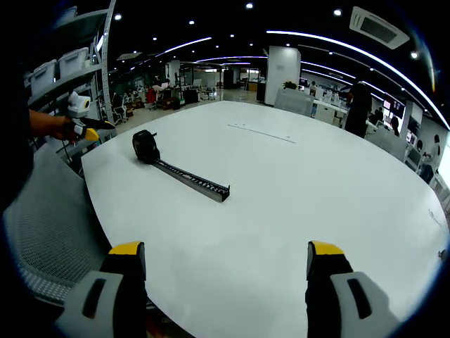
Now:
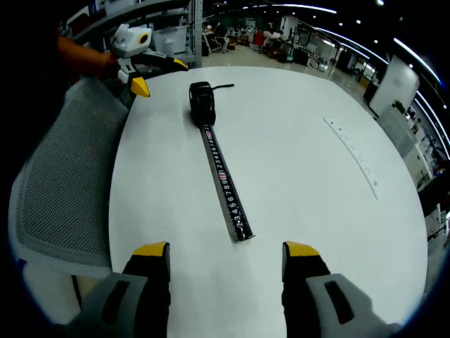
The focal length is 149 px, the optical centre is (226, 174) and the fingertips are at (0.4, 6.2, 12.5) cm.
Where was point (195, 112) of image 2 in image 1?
[144, 153]
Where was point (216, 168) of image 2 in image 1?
[182, 177]
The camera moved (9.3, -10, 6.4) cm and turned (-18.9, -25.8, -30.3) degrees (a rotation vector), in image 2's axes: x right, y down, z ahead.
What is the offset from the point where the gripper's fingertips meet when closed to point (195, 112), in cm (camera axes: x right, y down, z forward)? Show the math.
Match in image 1: (144, 153)
Lens distortion: too large to triangulate
Depth ≈ 28.1 cm
Right of the camera ≈ -6.5 cm
Down from the camera ≈ -12.7 cm
Offset = (right, down, depth) − fingertips = (-6.5, -12.7, 28.1) − (0.4, 6.2, 12.5) = (-6.9, -18.9, 15.6) cm
Between the fingers? no
